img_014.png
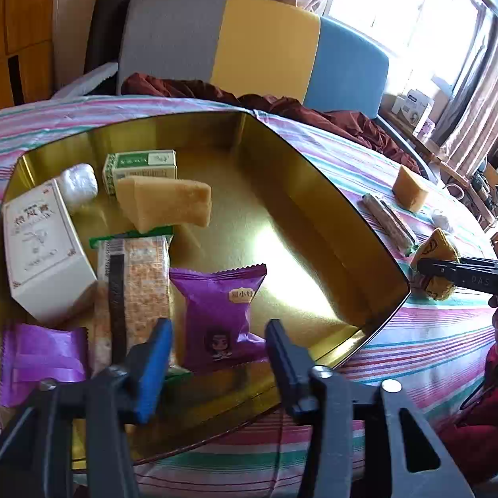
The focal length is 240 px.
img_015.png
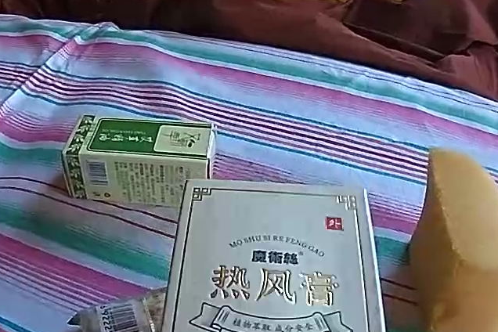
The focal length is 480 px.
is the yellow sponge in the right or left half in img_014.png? left
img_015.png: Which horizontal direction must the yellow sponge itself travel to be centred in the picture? left
